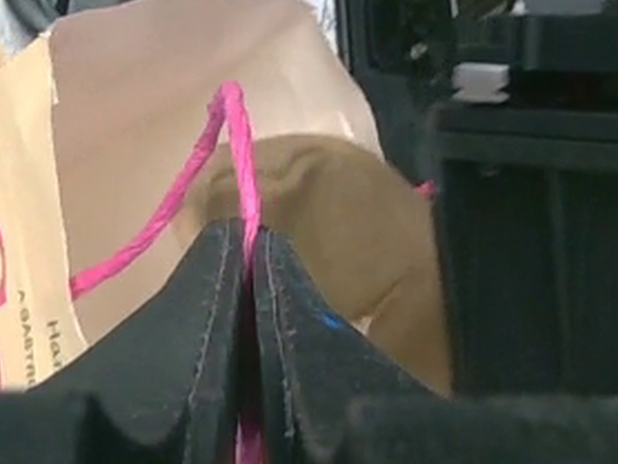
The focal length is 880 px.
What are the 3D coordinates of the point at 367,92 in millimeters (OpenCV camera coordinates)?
(40, -97, 595)

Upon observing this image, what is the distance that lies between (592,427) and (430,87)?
59.7 cm

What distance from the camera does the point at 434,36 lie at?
2.033 feet

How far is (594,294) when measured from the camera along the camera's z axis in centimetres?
16.8

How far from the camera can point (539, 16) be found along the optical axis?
0.503ft

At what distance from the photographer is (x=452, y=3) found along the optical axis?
61.5 cm

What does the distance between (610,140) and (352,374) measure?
0.275 feet

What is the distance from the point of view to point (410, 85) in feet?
2.006

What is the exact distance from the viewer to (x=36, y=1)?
1.636 ft

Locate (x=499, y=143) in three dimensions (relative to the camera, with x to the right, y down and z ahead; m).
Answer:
(0.034, -0.016, 0.159)

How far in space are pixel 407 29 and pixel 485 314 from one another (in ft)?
1.513

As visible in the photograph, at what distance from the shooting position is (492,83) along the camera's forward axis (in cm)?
15.5

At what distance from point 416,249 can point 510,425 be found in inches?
9.07

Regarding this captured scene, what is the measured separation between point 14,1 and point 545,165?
1.347 ft

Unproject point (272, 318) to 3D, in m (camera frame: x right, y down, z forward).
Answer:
(-0.004, 0.010, 0.102)

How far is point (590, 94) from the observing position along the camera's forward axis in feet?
0.512

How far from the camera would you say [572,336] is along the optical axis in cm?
17.3

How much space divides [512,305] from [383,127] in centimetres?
42.7
